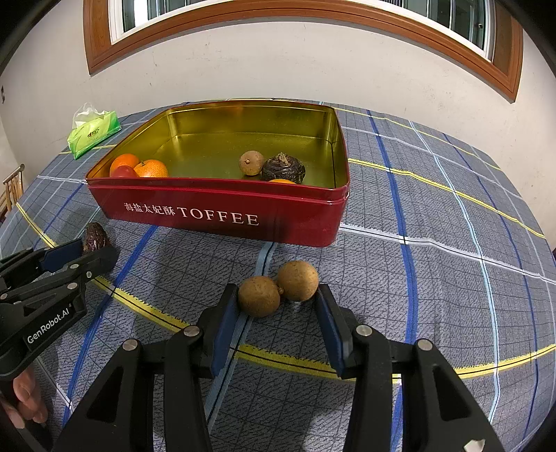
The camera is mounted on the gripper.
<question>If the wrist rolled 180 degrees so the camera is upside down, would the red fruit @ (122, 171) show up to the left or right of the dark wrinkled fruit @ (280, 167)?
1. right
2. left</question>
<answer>1</answer>
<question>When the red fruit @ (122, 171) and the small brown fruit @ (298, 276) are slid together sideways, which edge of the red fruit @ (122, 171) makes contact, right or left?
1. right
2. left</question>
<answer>1</answer>
